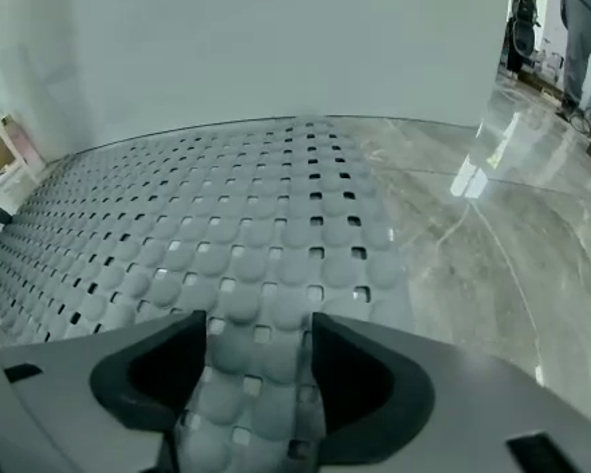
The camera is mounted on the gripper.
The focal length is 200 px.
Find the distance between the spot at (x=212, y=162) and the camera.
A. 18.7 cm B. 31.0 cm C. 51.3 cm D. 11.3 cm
A

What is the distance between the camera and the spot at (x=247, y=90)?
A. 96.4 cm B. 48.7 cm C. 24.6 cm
C

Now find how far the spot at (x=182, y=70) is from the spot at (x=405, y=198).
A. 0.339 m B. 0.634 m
A

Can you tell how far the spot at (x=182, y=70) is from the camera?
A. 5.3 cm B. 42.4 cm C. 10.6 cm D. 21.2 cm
D

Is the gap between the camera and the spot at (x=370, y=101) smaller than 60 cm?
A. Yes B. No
A

